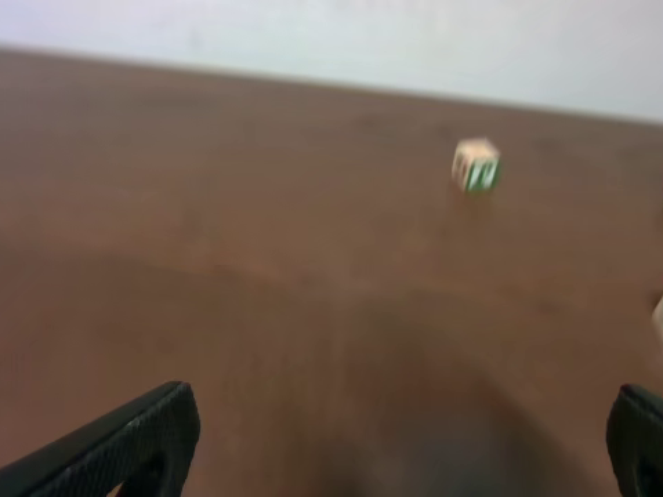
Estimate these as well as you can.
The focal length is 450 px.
1. How wide is the cube at (477, 158) from the gripper's point of view? No need to be exact. Tell me briefly.
Maybe 41 mm.
